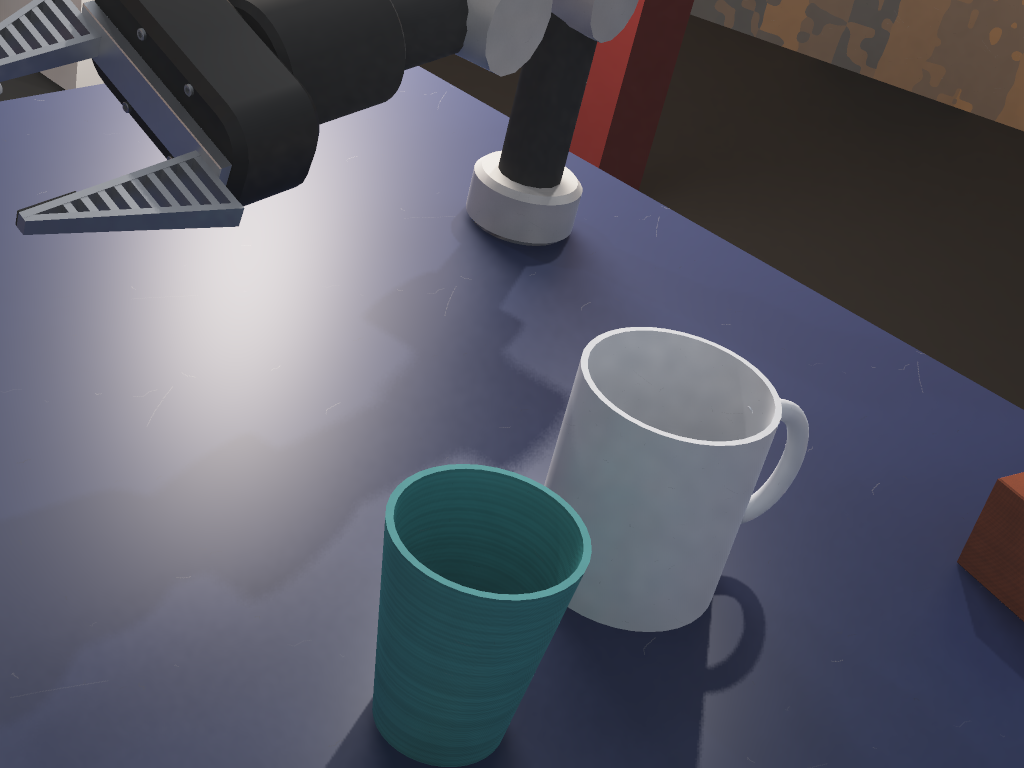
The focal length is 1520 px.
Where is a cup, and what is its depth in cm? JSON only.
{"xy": [459, 633], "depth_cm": 52.8}
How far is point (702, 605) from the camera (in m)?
0.678
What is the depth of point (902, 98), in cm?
327.2
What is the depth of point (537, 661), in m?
0.557
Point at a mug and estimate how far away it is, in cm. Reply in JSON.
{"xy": [662, 480], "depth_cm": 62.1}
